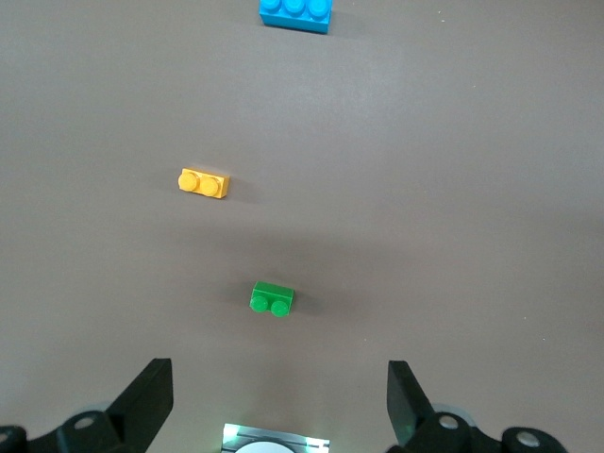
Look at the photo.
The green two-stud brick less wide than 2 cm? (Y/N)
N

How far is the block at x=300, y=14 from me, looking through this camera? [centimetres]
48.0 cm

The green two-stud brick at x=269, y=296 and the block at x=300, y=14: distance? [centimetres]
40.0 cm

